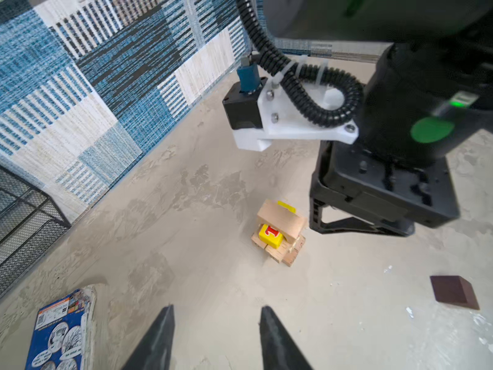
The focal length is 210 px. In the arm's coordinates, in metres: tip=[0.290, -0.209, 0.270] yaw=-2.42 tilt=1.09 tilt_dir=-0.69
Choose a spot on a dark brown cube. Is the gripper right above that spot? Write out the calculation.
Dark brown cube: pixel (453, 289)
Spot straight below the gripper: (268, 318)
Gap right in the image: about 0.230 m
Gap up in the image: about 0.024 m
Image right, in the arm's axes = (cos(yaw), sin(yaw)) = (cos(-2.42), sin(-2.42)) = (-0.751, -0.661)
Image up, in the arm's axes = (-sin(yaw), cos(yaw)) = (0.661, -0.751)
Move = gap right * image right + gap up * image up = 0.230 * (-0.751, -0.661) + 0.024 * (0.661, -0.751) = (-0.157, -0.170) m
Target = tip + move = (0.290, -0.209) + (-0.157, -0.170) = (0.133, -0.379) m
Distance to move = sqrt((-0.157)^2 + (-0.170)^2) = 0.231 m
Lined up (within 0.02 m)? 0.231 >= 0.02, so no
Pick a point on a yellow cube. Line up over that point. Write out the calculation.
Yellow cube: pixel (270, 235)
Spot straight below the gripper: (268, 318)
Gap right in the image: about 0.023 m
Gap up in the image: about 0.090 m
Image right, in the arm's axes = (cos(yaw), sin(yaw)) = (cos(-2.42), sin(-2.42)) = (-0.751, -0.661)
Image up, in the arm's axes = (-sin(yaw), cos(yaw)) = (0.661, -0.751)
Move = gap right * image right + gap up * image up = 0.023 * (-0.751, -0.661) + 0.090 * (0.661, -0.751) = (0.042, -0.083) m
Target = tip + move = (0.290, -0.209) + (0.042, -0.083) = (0.332, -0.292) m
Distance to move = sqrt(0.042^2 + (-0.083)^2) = 0.093 m
Lined up to begin with (within 0.02 m)? 0.093 >= 0.02, so no
